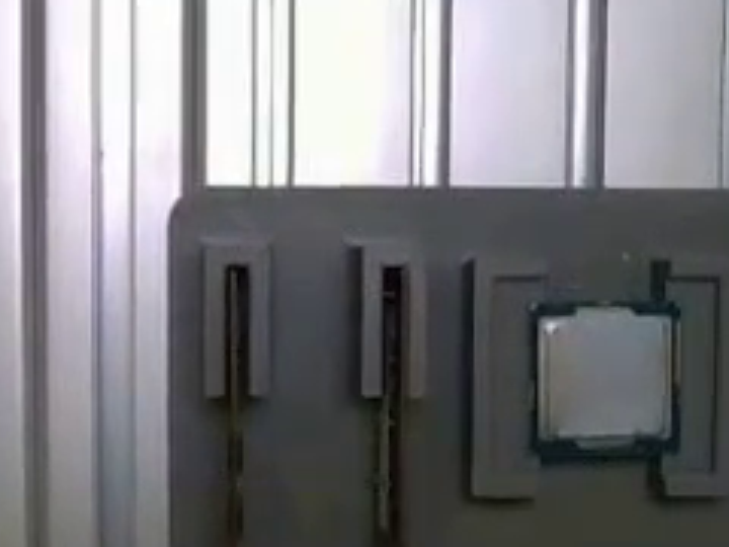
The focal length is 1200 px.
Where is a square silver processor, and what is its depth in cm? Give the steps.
Pixel: (602, 360)
Endpoints: (605, 305), (605, 454)
Size in the image = 454 − 305 = 149 px
Actual size ≈ 3.6 cm
Depth = focal length × actual size / size in the image = 1200 × 3.6 / 149 = 29.0 cm
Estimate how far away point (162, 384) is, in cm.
30.1
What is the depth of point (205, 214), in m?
0.291
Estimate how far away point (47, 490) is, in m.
0.305
